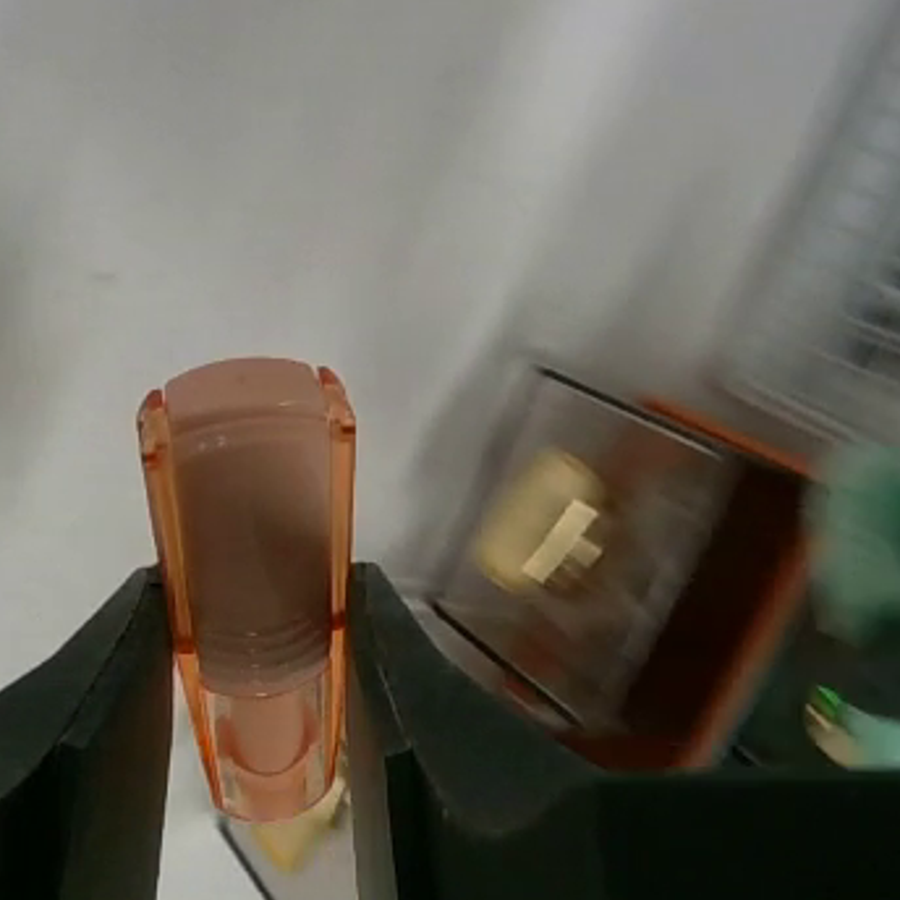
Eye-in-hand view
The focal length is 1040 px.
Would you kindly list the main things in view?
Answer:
Dark gripper jaws, a translucent orange item, a clear-topped reddish-brown box, a pale surface, and blurry green items
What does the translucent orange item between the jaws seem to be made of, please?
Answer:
Plastic
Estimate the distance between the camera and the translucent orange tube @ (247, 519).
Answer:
~127 mm
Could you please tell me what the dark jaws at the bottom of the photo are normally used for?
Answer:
Gripping and holding objects
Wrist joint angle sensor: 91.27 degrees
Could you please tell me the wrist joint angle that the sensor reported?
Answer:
91.27 degrees
